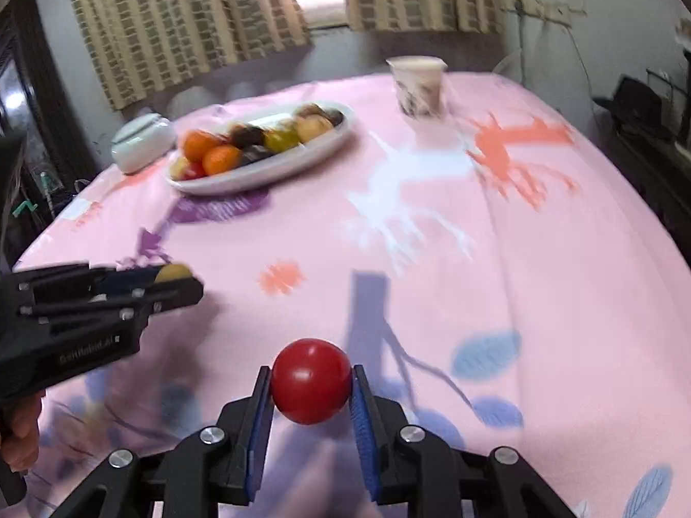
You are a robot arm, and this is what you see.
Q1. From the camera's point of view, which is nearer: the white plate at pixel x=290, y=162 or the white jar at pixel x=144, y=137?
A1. The white plate

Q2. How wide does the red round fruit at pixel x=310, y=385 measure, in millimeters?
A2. Approximately 29 mm

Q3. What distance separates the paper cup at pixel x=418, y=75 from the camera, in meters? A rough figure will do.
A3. Approximately 0.29 m

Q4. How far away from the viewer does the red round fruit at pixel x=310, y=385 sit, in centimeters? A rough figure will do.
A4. Approximately 10 cm

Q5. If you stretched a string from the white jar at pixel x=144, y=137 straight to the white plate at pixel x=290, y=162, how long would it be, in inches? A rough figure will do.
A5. Approximately 15 in

